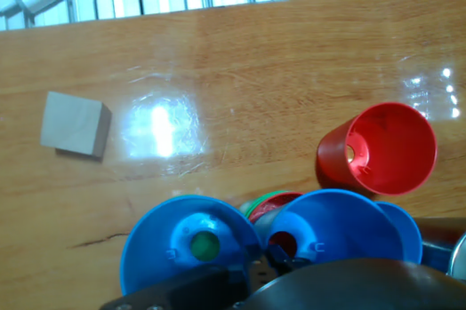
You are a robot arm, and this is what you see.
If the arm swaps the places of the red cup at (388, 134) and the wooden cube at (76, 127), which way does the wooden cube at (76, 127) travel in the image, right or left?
Right
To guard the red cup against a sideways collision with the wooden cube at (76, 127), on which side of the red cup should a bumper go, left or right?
Left
